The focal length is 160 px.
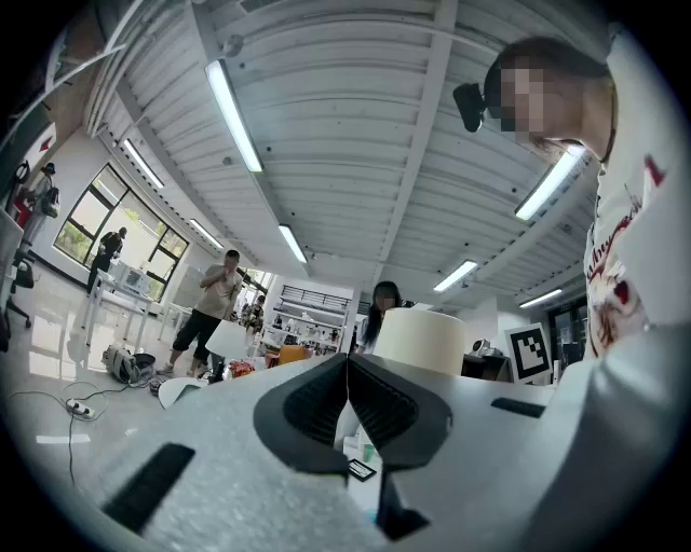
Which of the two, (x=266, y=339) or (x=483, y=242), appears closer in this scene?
(x=483, y=242)

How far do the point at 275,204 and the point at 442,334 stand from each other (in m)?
2.91

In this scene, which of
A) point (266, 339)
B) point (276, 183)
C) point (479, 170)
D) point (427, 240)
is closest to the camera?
point (479, 170)

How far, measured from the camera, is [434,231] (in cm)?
236.1

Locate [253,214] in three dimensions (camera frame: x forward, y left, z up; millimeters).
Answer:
(2898, 1842, 1235)

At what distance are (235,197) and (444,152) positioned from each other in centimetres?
330.9

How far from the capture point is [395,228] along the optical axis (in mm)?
2254

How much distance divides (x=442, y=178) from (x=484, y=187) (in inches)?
21.85

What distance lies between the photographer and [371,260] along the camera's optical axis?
3.33 meters

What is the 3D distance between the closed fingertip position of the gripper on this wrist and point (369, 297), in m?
4.88

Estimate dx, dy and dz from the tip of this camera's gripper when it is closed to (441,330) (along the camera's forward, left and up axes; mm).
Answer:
(29, -83, 1)

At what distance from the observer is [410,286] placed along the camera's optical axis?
14.307 feet

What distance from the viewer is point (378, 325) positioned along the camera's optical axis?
4.299 feet

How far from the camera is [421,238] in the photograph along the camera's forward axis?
2604 mm

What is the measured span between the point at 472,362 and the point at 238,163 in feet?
9.79

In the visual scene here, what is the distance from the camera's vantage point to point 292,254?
4227 mm

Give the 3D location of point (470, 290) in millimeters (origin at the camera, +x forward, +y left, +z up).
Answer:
(3816, -3412, -413)

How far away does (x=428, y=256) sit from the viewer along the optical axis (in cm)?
296.7

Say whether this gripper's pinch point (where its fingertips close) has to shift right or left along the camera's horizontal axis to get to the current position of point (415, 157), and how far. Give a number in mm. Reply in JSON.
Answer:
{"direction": "right", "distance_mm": 677}

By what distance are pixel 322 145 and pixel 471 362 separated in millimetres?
2146

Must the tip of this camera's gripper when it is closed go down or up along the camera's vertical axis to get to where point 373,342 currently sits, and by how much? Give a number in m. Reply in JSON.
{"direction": "down", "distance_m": 0.491}

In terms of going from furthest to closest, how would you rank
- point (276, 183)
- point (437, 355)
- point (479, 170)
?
1. point (276, 183)
2. point (479, 170)
3. point (437, 355)

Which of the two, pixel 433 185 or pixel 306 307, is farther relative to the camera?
pixel 306 307

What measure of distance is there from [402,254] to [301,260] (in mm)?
2149

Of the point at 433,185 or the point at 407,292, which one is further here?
the point at 407,292

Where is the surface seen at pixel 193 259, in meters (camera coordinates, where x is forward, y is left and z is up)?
(4.273, 5.056, 0.544)

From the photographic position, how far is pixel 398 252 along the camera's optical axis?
3127mm
